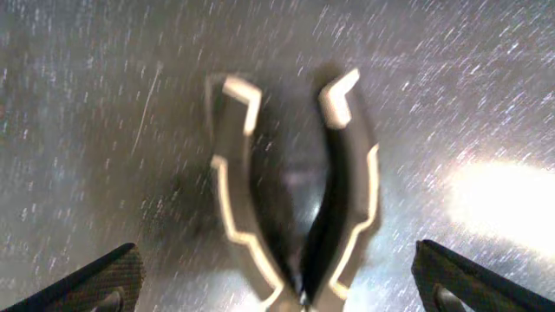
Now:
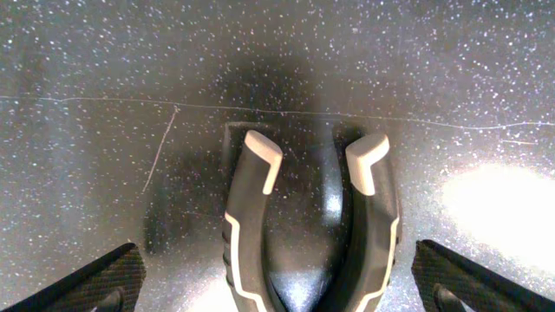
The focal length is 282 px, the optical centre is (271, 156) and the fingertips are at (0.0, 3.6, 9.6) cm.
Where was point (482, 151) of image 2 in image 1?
[448, 84]
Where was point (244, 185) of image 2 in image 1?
[229, 129]
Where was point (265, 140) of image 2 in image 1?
[243, 81]
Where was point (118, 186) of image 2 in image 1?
[109, 149]
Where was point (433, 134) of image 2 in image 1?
[400, 72]
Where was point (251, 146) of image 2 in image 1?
[231, 85]
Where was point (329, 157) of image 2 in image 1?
[306, 103]
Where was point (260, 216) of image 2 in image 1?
[245, 156]
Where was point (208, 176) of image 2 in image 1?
[194, 131]
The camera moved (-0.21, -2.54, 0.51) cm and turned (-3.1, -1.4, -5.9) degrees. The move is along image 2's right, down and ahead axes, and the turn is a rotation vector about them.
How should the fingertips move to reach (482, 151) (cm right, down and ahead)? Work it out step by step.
Match in image 1: (448, 84)
Lens distortion: small
Corrected for the turn = (448, 84) rotated by (3.1, 1.4, 5.9) degrees = (468, 86)
Parallax in y = 86 - 151 = -65 px
Pixels from centre = 86 - 156 = -70 px
Depth = (focal length * move down - pixels from centre * move ahead) / parallax = (282 * (-2.54) - (-70) * 0.51) / (-65) = (-716.28 - (-35.7)) / (-65) = -680.58 / (-65) = 10.5 cm
Right of the camera = (x - centre x) * depth / focal length = (482 - 271) * 10.5 / 282 = 7.9 cm
Down from the camera = (y - centre y) * depth / focal length = (151 - 156) * 10.5 / 282 = -0.2 cm
From the fingertips = (right, down, depth) - fingertips = (7.9, -0.2, 10.5) - (0.0, 3.6, 9.6) = (7.9, -3.8, 0.9) cm
Between the fingers? no
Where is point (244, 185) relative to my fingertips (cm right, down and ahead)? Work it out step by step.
Match in image 1: (229, 129)
Lens distortion: small
Corrected for the turn = (229, 129) rotated by (3.1, 1.4, 5.9) degrees = (240, 110)
Parallax in y = 110 - 185 = -75 px
Pixels from centre = 110 - 156 = -46 px
Depth = (focal length * move down - pixels from centre * move ahead) / parallax = (282 * (-2.54) - (-46) * 0.51) / (-75) = (-716.28 - (-23.46)) / (-75) = -692.82 / (-75) = 9.2 cm
Right of the camera = (x - centre x) * depth / focal length = (244 - 271) * 9.2 / 282 = -0.9 cm
Down from the camera = (y - centre y) * depth / focal length = (185 - 156) * 9.2 / 282 = 0.9 cm
From the fingertips = (right, down, depth) - fingertips = (-0.9, 0.9, 9.2) - (0.0, 3.6, 9.6) = (-0.9, -2.7, -0.4) cm
Between the fingers? no
